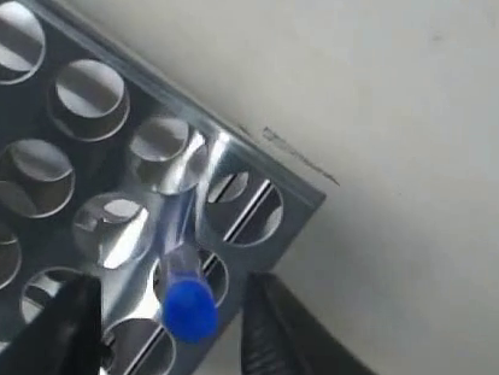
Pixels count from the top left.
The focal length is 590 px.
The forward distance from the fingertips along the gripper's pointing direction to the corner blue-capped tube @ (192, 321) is 0.012 metres.
